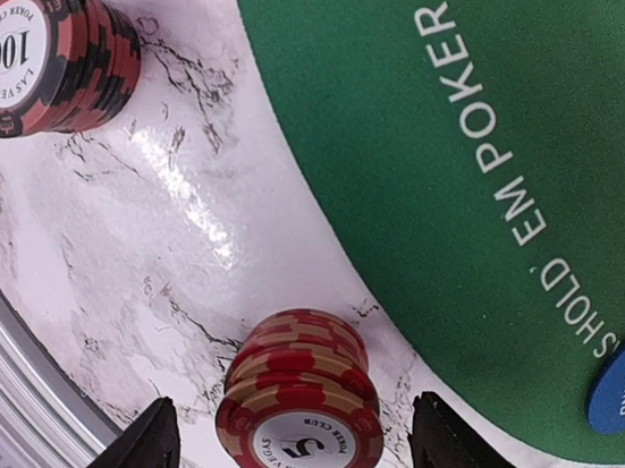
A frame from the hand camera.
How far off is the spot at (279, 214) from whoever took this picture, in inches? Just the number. 4.2
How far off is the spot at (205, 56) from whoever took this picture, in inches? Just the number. 3.7
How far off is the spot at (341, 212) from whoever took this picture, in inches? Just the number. 4.0
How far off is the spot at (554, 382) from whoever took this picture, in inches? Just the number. 4.5
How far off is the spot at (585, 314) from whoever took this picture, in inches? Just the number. 4.2
